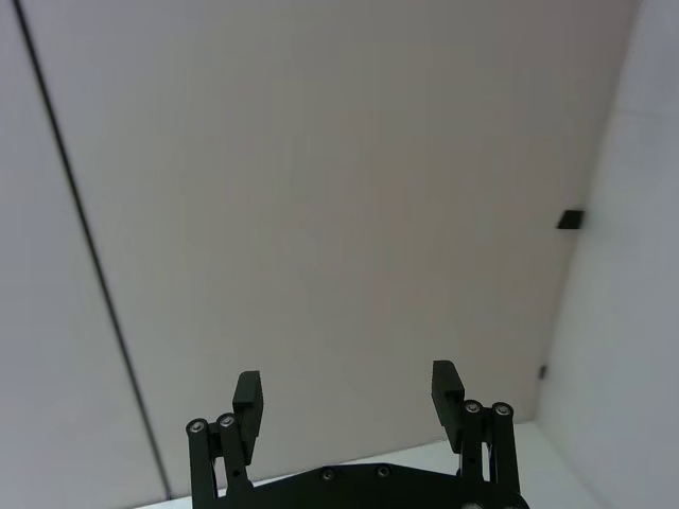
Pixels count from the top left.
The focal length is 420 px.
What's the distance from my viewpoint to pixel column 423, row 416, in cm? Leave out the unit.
43.2

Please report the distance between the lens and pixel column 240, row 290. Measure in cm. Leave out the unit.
32.6

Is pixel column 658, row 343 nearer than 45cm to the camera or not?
Yes.

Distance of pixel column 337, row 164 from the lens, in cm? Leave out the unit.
29.8

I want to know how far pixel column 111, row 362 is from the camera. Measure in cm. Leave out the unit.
33.2

